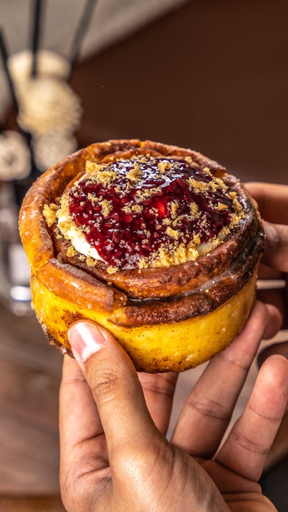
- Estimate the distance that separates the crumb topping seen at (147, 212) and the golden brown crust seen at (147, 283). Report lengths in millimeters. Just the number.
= 28
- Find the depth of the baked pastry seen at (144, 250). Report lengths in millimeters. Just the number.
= 305
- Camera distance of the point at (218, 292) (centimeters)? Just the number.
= 31.1
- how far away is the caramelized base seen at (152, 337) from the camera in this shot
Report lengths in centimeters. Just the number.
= 31.2
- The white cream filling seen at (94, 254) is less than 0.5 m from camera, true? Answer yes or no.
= yes
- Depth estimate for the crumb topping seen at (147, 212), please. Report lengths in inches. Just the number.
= 12.2
